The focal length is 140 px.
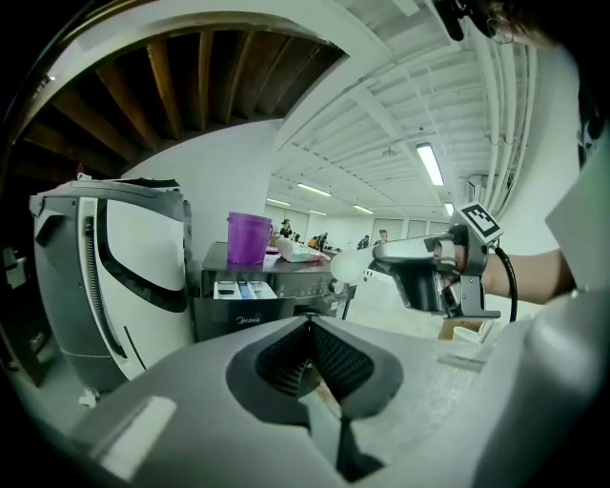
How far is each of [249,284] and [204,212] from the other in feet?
4.988

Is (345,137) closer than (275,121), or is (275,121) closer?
(275,121)

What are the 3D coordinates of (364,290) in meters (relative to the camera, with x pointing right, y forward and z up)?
(1.373, 3.180, -1.082)

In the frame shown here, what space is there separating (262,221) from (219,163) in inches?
60.50

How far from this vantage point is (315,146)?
2.354m

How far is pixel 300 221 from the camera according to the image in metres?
5.747

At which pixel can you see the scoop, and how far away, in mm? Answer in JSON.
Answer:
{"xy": [350, 267], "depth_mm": 187}

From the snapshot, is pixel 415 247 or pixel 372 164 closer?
pixel 415 247

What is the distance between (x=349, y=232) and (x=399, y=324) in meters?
4.248

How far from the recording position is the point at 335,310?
23.75 inches

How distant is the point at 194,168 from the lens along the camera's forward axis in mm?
1235

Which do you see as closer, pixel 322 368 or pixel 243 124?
pixel 322 368

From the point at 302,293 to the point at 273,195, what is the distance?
5236 mm

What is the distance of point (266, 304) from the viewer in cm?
27.9

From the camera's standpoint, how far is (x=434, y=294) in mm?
153

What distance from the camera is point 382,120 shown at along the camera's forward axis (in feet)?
4.015

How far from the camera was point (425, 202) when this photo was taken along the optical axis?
3438 mm

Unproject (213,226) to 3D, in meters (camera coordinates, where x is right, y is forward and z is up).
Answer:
(-1.116, 1.558, 0.220)
